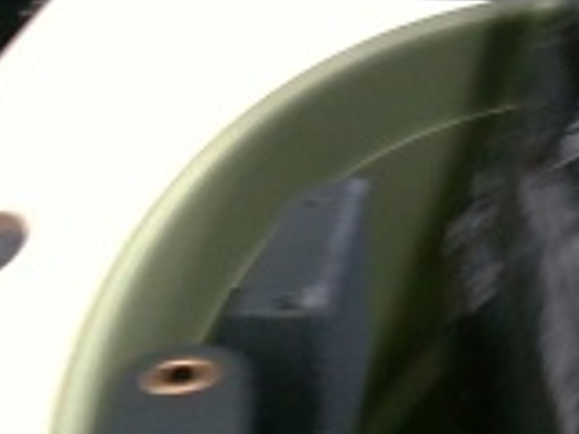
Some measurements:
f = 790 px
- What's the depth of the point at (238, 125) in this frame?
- 193 millimeters.
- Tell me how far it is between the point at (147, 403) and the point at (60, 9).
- ~602 millimeters
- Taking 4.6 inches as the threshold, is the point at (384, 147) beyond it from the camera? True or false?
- True.
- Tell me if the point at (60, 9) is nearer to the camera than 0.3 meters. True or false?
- False.
